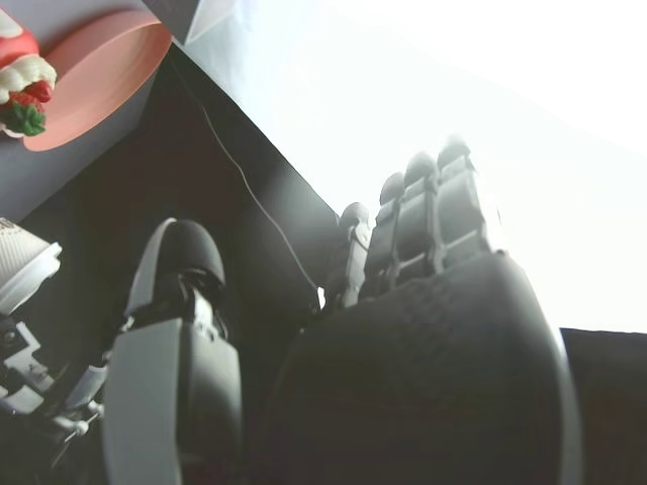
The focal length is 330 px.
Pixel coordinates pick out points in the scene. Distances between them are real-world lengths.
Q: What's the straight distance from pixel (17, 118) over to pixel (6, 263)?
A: 19.2 cm
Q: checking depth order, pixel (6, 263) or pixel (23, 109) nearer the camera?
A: pixel (23, 109)
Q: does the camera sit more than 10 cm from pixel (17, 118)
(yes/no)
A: yes
